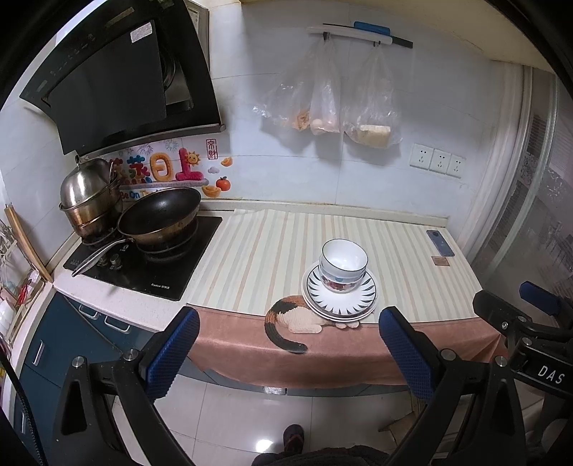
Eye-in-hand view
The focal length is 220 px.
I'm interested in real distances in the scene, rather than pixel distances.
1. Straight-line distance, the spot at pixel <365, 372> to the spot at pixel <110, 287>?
32.2 inches
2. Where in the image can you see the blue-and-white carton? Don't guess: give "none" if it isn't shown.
none
